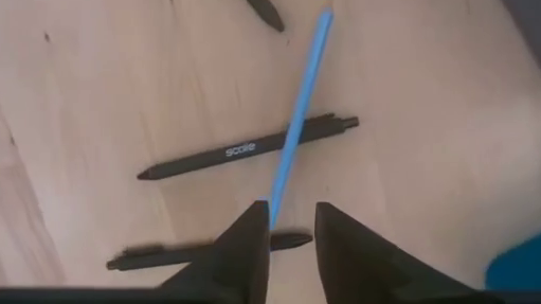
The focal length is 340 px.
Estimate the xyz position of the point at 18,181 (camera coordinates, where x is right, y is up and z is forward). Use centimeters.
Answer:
(-18.0, -2.1, 23.9)

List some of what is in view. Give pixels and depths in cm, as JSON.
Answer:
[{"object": "light blue pencil", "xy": [299, 113], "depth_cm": 21.2}, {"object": "black pen", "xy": [241, 149], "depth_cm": 21.5}]

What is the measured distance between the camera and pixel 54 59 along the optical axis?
22.3cm

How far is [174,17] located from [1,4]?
11.6cm

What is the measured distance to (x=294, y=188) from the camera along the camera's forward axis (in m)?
0.224

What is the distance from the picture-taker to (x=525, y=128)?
0.208 metres

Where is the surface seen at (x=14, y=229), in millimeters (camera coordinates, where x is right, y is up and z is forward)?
(-190, -57, 245)

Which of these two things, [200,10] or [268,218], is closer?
[268,218]

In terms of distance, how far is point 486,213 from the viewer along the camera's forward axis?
0.715ft

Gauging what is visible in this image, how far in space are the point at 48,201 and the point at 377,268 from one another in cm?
25.1

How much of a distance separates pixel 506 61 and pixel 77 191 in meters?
0.286

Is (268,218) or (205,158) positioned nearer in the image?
(268,218)

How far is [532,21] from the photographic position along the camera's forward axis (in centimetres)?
19.9

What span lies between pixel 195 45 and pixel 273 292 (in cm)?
17.3

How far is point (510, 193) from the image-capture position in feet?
0.705

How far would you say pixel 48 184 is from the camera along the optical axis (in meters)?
0.238

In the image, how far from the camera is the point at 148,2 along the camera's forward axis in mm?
213

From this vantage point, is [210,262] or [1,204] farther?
[1,204]
